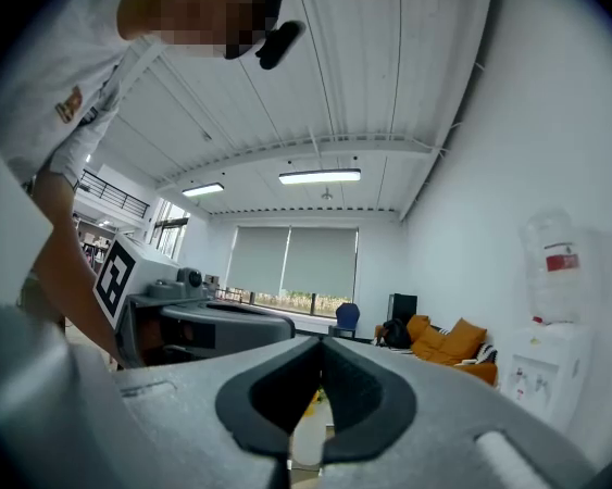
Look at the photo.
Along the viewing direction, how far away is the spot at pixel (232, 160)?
2.60 m.
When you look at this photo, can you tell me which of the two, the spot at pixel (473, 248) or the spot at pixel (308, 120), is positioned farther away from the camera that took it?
The spot at pixel (308, 120).
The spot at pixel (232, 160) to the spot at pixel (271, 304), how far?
3.30 m.
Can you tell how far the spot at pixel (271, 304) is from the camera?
3.97 m.
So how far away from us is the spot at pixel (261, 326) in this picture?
0.12 m.
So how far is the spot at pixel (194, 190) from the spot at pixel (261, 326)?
3.91 m.
